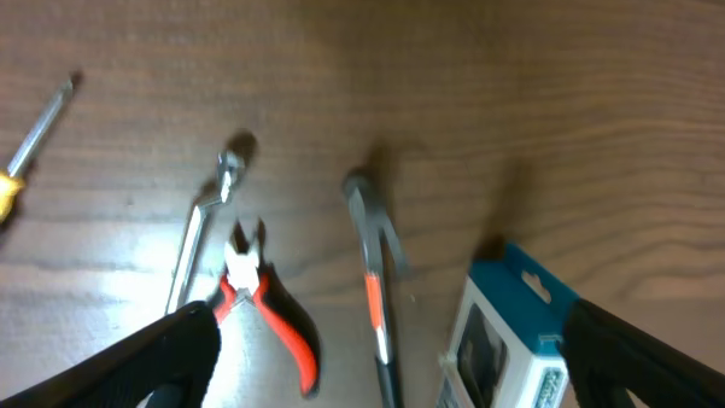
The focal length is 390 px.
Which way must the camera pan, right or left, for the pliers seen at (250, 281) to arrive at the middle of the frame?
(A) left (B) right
A
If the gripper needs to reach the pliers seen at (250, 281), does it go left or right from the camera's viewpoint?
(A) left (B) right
A
